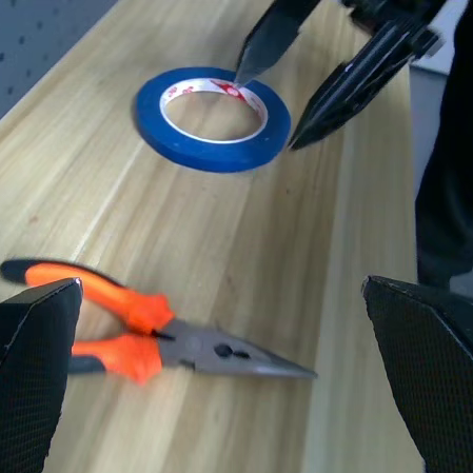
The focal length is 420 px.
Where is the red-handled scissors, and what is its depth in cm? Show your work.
Position in the image: (160, 341)
Endpoints: (136, 381), (166, 298)
Size in pixels = √((166 - 136)² + (381 - 298)²) = 88 px
True size ≈ 4.2 cm
Distance = focal length · true size / size in pixels = 420 · 4.2 / 88 = 20.0 cm
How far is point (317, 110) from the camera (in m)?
0.233
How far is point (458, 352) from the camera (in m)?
0.067
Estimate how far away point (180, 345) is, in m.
0.192
